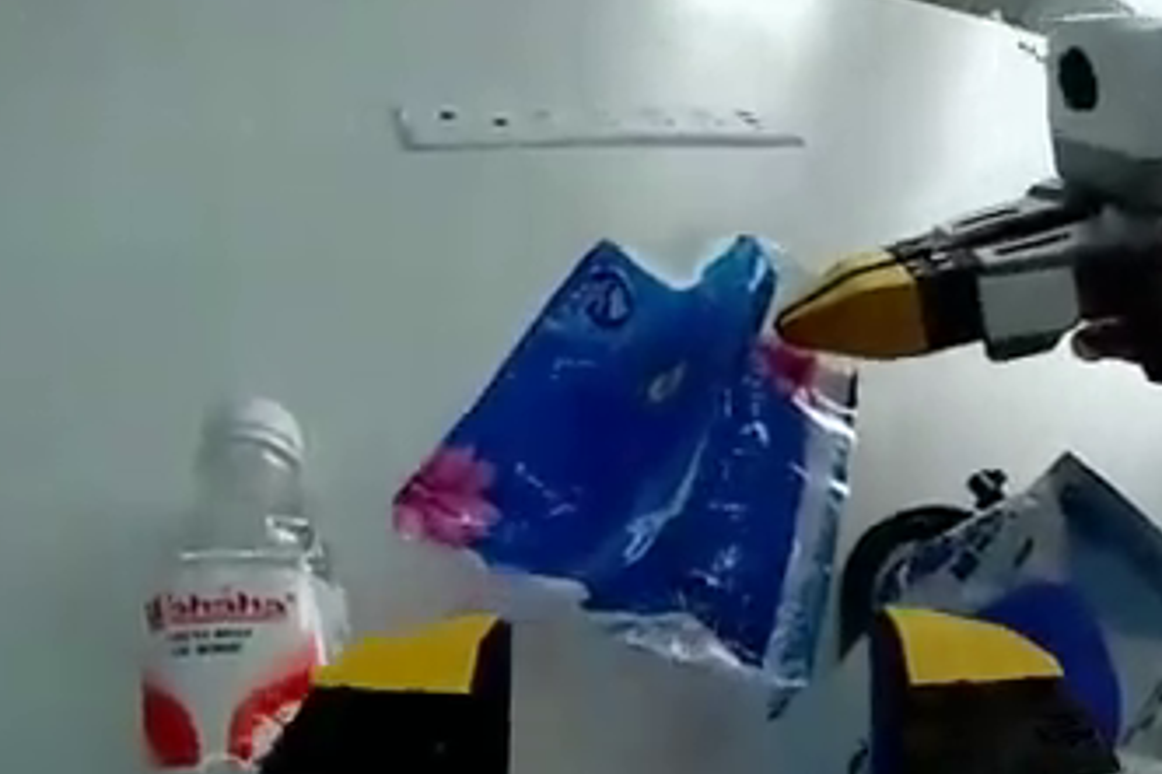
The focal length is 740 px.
- Do you know how wide the blue packet at (652, 457) is?
- 10.2 centimetres
- Depth reading at the blue packet at (652, 457)?
- 19.4 centimetres
- Length of the straight line joining the white power strip at (428, 124) and the blue packet at (652, 457)?
- 30.3 centimetres
